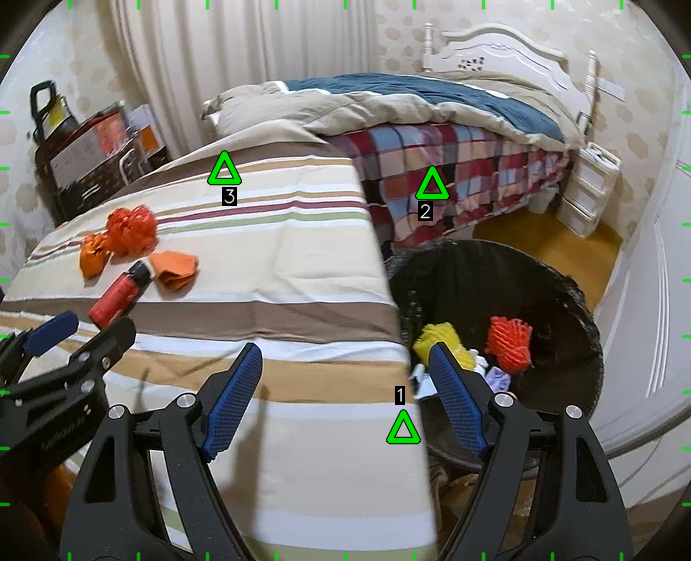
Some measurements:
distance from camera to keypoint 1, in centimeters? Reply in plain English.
11.1 centimetres.
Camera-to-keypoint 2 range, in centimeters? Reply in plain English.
Depth: 62.6 centimetres.
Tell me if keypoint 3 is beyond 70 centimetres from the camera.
nope
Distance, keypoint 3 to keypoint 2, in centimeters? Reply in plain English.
Estimated: 50.0 centimetres.
